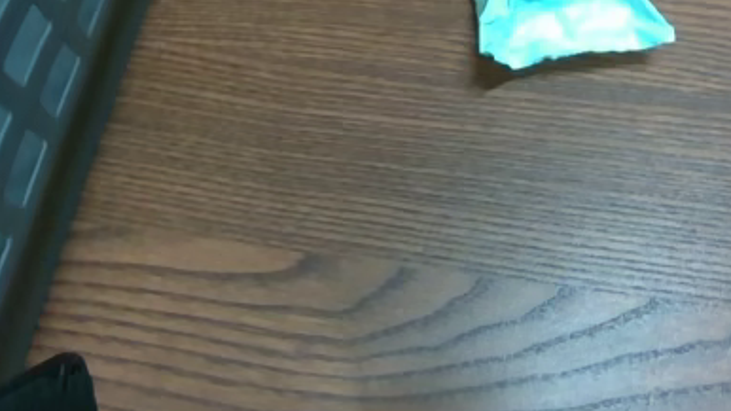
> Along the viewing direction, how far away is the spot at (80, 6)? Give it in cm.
Approx. 23.1 cm.
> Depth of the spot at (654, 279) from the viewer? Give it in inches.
Approx. 8.8 in.
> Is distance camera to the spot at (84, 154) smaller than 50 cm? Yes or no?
Yes.
